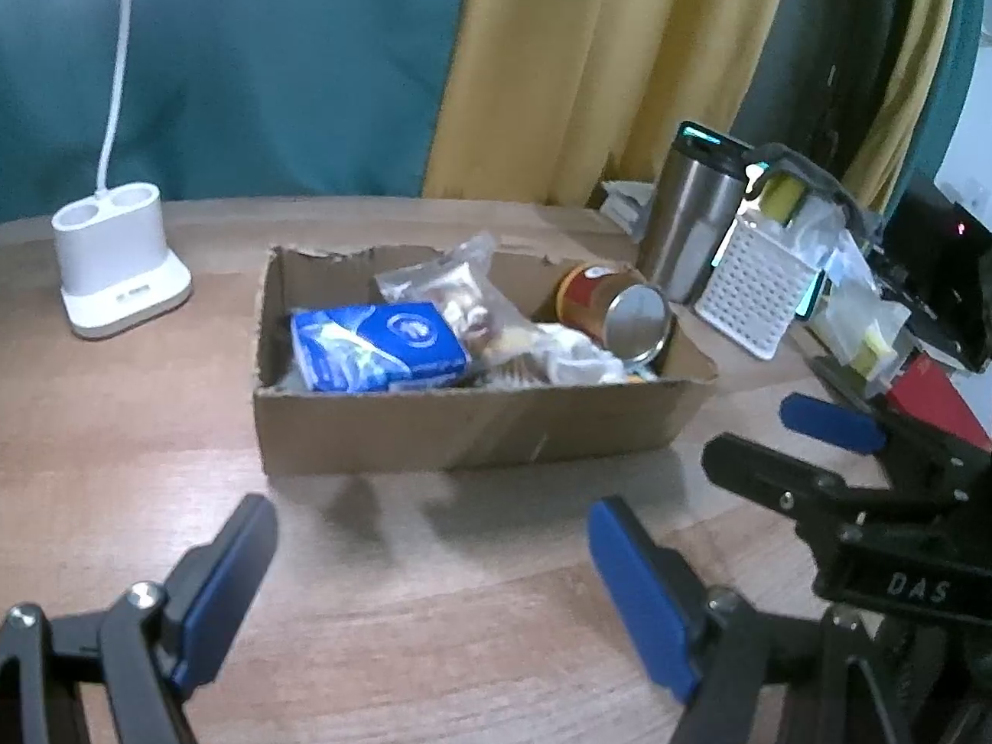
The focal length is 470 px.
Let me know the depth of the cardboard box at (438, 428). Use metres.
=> 0.213 metres
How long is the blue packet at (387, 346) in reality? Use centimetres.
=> 7.5 centimetres
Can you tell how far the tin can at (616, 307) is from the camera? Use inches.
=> 10.3 inches
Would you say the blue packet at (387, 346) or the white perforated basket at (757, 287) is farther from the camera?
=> the white perforated basket
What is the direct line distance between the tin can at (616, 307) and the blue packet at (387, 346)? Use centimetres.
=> 14.4 centimetres
